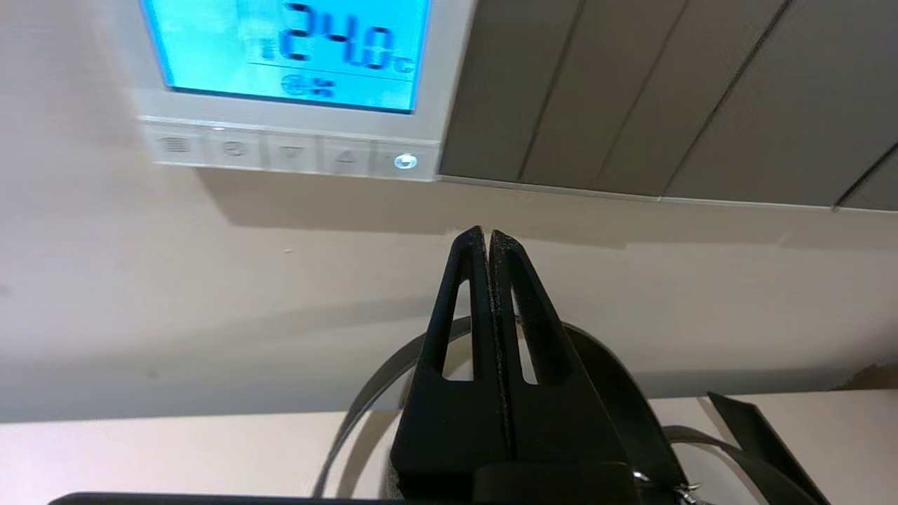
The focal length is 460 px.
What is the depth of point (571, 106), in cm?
13.9
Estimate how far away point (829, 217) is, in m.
0.22
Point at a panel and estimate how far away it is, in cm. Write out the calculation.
Position in the image: (449, 71)
Opposite edges: (130, 90), (454, 90)
Apparent size = 454 − 130 = 324 px
Actual size ≈ 8.4 cm
Distance = focal length × actual size ÷ apparent size = 460 × 8.4 ÷ 324 = 11.9 cm
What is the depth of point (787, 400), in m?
0.34
